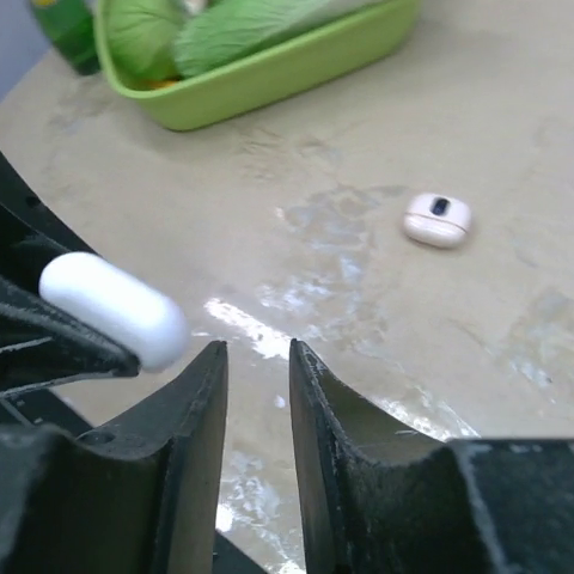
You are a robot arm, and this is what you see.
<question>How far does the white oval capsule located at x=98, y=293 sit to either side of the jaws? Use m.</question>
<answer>0.065 metres left</answer>
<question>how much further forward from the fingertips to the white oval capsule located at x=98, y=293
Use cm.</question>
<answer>4.1 centimetres</answer>
